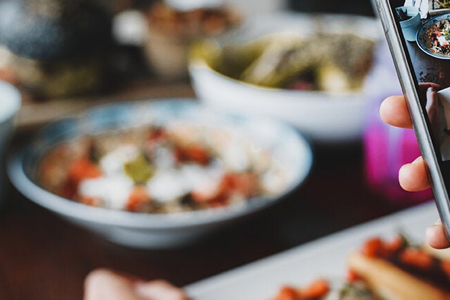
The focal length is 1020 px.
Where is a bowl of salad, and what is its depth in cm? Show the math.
Location: (160, 169)
Opposite edges: (10, 176), (311, 162)
Size in pixels = sqrt((311 - 10)**2 + (176 - 162)**2) = 301 px
Real size ~ 19.6 cm
Depth = focal length * real size / size in pixels = 1020 * 19.6 / 301 = 66.4 cm
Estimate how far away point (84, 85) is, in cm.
78.6
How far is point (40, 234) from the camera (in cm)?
63.4
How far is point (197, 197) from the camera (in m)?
0.64
